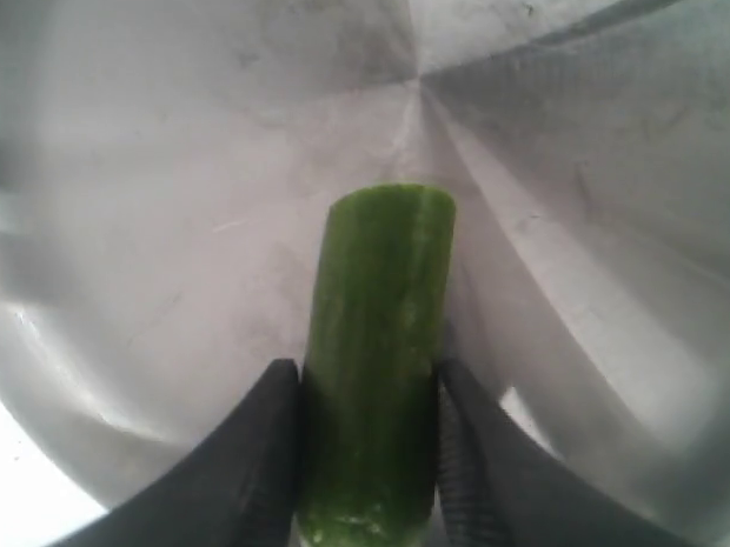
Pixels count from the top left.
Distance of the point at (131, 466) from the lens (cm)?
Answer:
15.8
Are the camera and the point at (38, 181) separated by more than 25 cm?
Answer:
no
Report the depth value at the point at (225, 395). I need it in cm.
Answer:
15.5
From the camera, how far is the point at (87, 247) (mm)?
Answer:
163
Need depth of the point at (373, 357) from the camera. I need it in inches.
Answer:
4.2
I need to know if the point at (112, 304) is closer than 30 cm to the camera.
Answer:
yes
